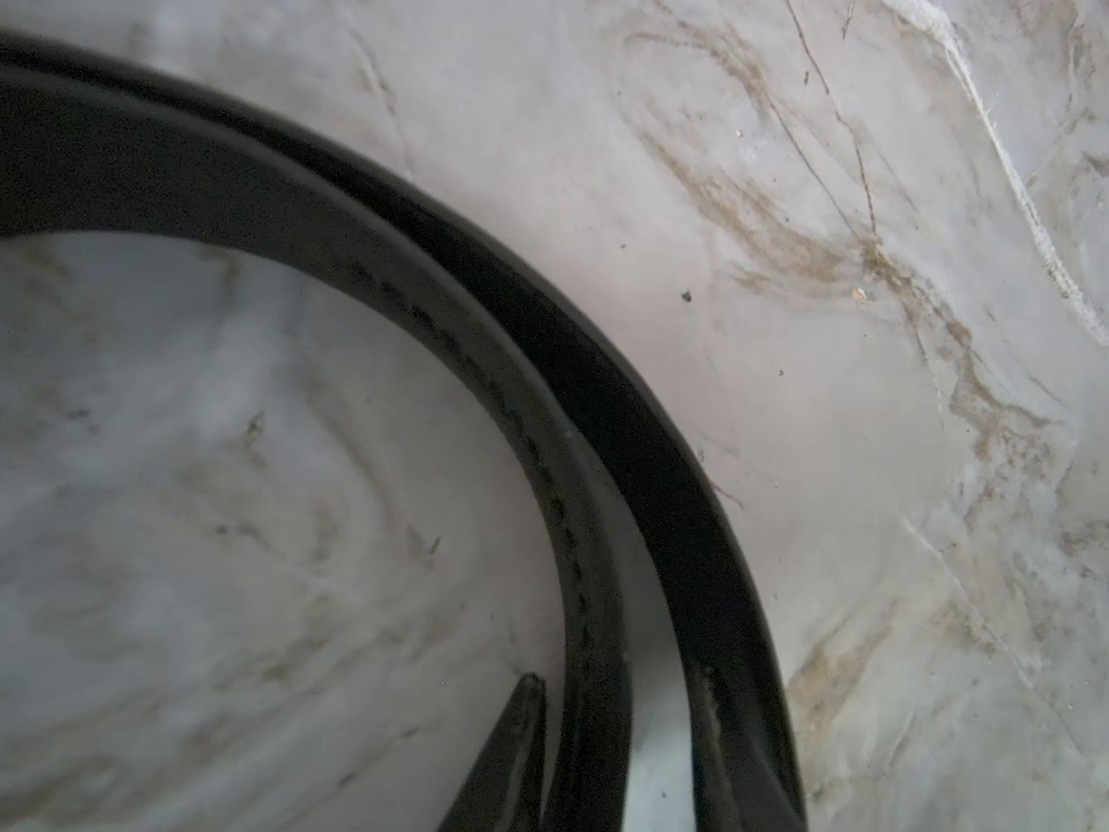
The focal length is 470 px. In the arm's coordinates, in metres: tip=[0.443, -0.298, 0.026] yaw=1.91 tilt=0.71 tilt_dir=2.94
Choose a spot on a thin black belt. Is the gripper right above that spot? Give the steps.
Thin black belt: at (86, 143)
Going straight down, the gripper lands at: (595, 689)
Offset right in the picture ≈ -0.083 m
Offset up in the picture ≈ 0.086 m
Picture right, in the arm's axes = (cos(yaw), sin(yaw)) = (cos(1.91), sin(1.91)) = (-0.333, 0.943)
Picture up, in the arm's axes = (-sin(yaw), cos(yaw)) = (-0.943, -0.333)
Move = offset right × picture right + offset up × picture up = -0.083 × (-0.333, 0.943) + 0.086 × (-0.943, -0.333) = (-0.053, -0.107) m
New position = tip + move = (0.443, -0.298) + (-0.053, -0.107) = (0.390, -0.405) m
Distance to move = √((-0.053)² + (-0.107)²) = 0.119 m
Lined up (within 0.02 m)? 0.119 ≥ 0.02, so no
